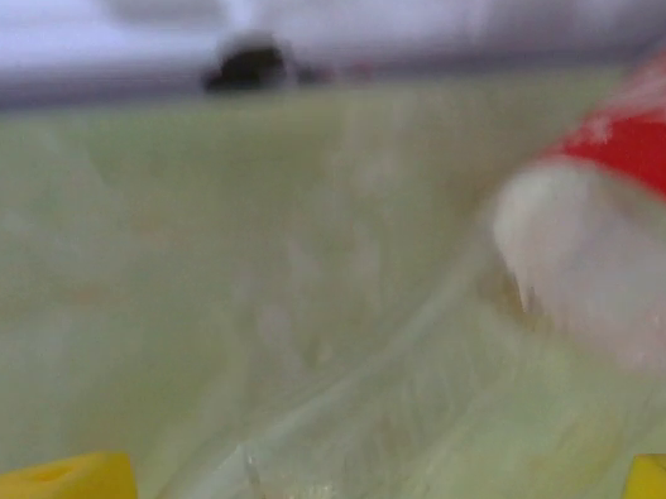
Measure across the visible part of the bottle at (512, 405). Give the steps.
True span ≈ 6.9 cm
Opposite edges: (419, 299), (584, 487)
Span in pixels = sqrt((584 - 419)^2 + (487 - 299)^2) = 250 px
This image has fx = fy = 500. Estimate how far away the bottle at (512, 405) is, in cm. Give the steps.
Depth = focal length * true span / span in pixels = 500 * 6.9 / 250 = 13.8 cm
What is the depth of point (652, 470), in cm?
8.5
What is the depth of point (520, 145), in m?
0.161
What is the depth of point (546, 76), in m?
0.171
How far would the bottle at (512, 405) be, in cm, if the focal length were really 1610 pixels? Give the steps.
Depth = focal length * true span / span in pixels = 1610 * 6.9 / 250 = 44.4 cm
